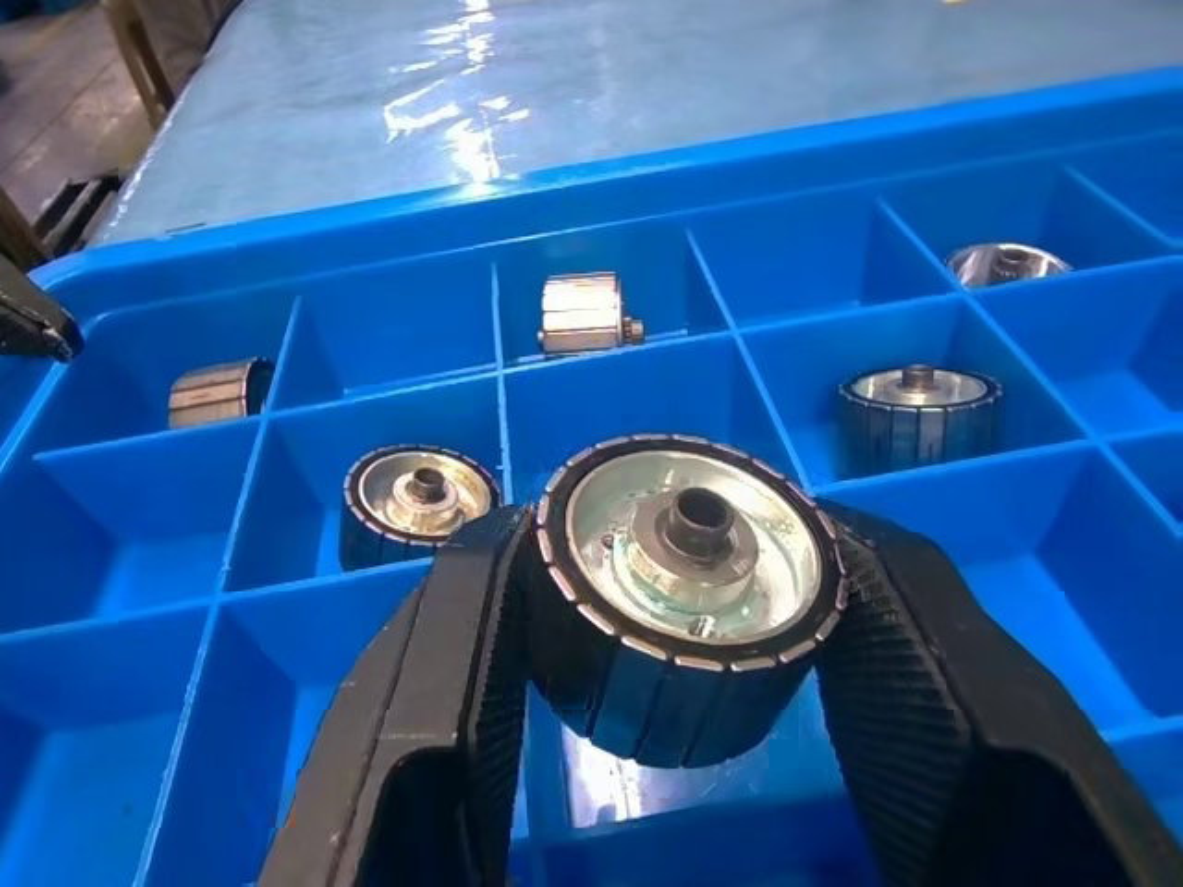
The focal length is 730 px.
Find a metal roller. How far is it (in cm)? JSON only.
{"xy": [688, 590], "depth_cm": 7.8}
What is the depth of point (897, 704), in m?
0.070
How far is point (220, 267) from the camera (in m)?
0.183
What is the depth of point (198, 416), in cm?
17.4
